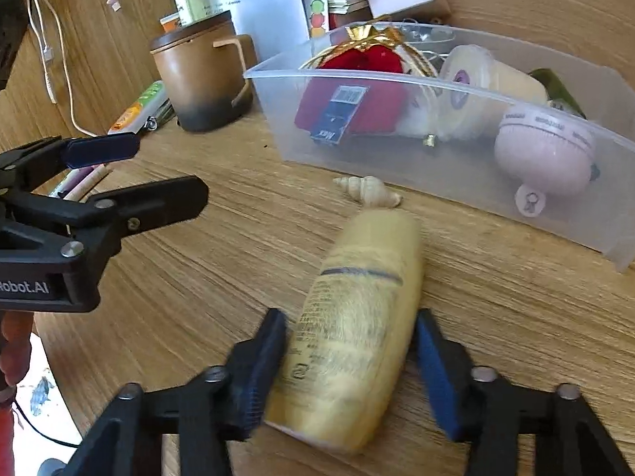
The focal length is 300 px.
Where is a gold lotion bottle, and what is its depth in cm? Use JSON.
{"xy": [349, 339], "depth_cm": 9.4}
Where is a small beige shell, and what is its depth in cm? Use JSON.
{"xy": [368, 190], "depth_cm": 16.7}
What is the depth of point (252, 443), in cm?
10.0
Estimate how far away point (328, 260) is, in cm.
12.3
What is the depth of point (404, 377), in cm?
11.3
